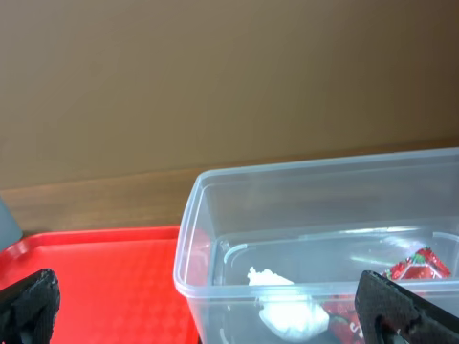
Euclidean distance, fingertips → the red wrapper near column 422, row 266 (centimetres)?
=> 29.2cm
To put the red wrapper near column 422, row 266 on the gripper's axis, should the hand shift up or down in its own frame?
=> down
